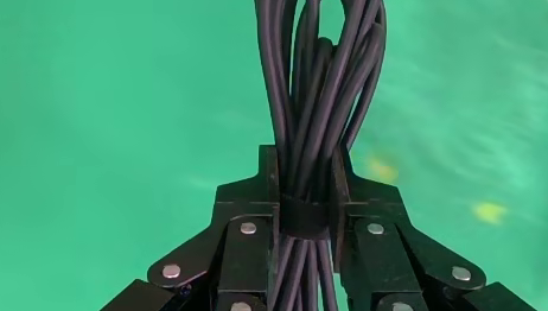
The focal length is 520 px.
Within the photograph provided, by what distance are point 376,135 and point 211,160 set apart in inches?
3.78

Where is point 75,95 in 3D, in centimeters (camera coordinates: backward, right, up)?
(-31.1, -12.0, 3.6)

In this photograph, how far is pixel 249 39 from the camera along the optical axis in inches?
11.50

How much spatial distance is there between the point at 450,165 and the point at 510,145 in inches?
1.32

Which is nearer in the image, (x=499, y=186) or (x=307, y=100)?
(x=307, y=100)

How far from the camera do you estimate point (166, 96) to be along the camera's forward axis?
0.994 feet

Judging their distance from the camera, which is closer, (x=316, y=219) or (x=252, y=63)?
(x=316, y=219)

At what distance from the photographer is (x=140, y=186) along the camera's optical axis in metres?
0.311

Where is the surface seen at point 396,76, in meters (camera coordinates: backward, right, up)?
(-0.283, 0.067, 0.043)

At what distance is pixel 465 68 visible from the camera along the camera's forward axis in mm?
277

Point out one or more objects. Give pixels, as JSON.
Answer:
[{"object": "data cable", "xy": [322, 18]}]

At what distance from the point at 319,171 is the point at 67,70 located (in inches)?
8.51

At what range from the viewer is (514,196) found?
0.924 feet

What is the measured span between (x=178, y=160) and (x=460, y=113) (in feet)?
0.533

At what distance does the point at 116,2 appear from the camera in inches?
11.87

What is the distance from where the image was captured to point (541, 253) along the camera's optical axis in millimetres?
283

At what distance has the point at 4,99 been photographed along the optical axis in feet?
1.042

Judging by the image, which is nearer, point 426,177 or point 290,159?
point 290,159
